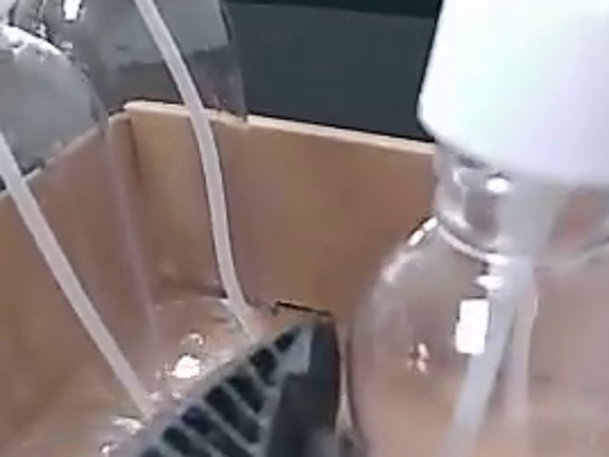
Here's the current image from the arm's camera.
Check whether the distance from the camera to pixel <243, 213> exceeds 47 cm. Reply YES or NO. NO
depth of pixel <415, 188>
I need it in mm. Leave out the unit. 218
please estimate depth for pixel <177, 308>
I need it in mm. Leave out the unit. 241
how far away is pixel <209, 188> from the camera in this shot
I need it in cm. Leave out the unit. 21.8
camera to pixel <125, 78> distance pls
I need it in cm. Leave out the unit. 19.0
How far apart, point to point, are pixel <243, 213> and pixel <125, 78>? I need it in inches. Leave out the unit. 2.1
